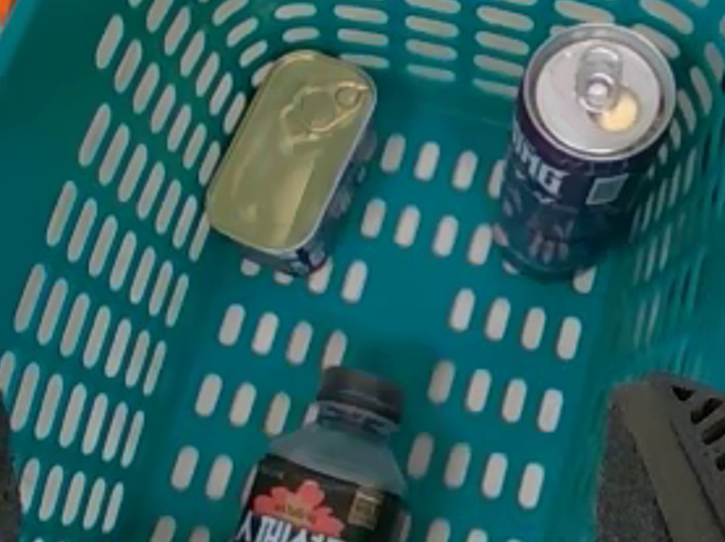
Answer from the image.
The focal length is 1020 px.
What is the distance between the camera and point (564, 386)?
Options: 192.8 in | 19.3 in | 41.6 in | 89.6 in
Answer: 19.3 in
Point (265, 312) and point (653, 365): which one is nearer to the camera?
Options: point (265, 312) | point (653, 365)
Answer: point (653, 365)
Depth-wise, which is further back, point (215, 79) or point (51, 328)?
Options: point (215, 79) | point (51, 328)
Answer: point (215, 79)
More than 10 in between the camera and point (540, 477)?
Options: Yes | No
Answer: Yes
